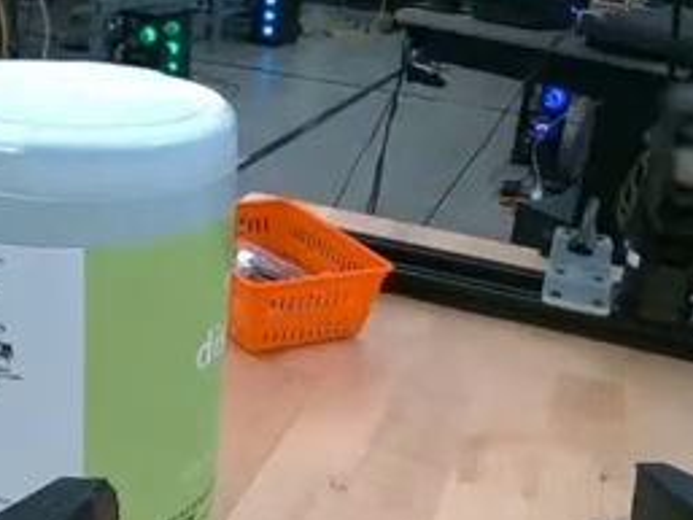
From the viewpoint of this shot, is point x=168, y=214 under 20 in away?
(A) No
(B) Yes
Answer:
B
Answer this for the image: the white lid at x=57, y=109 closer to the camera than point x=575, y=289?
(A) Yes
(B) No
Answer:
A
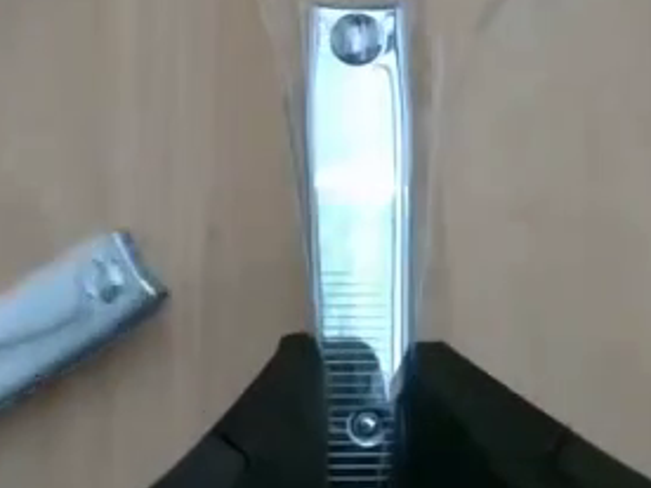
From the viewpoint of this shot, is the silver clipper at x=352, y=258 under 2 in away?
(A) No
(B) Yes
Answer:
A
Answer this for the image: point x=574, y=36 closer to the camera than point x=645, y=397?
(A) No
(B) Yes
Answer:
A
